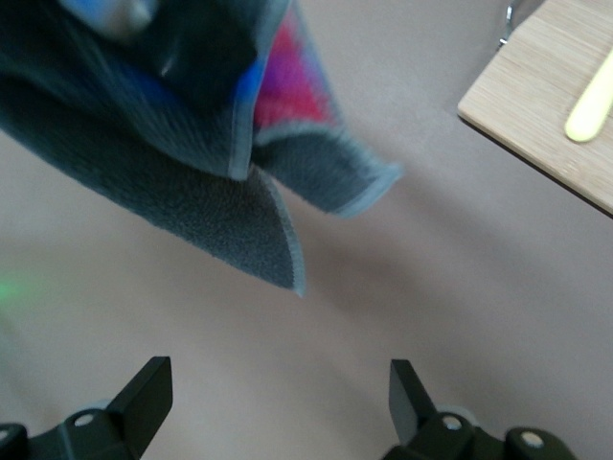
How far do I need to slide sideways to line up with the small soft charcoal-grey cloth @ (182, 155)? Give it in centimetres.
4.0 cm to the left.
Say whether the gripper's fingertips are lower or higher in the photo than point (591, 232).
Lower.
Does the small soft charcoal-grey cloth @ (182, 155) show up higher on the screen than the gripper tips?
Yes.
